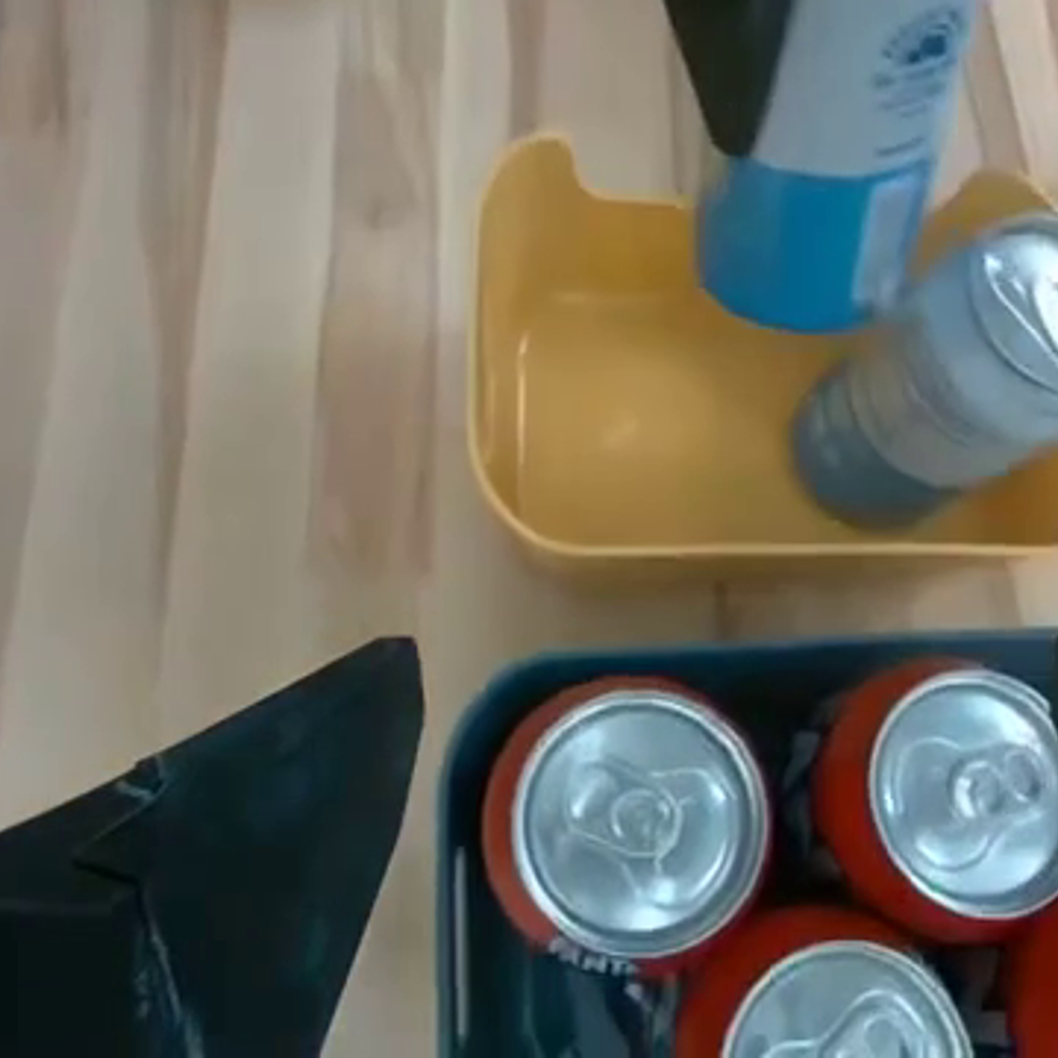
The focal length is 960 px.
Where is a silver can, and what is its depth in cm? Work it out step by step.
Location: (847, 997)
Endpoints: (747, 999), (947, 999)
Size in pixels = 947 - 747 = 200 px
Actual size ≈ 4.2 cm
Distance from the camera = focal length × actual size / size in pixels = 960 × 4.2 / 200 = 20.2 cm
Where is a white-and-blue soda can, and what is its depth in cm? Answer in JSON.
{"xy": [809, 216], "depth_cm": 23.9}
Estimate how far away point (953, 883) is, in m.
0.206
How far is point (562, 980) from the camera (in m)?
0.295
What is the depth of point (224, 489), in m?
0.328
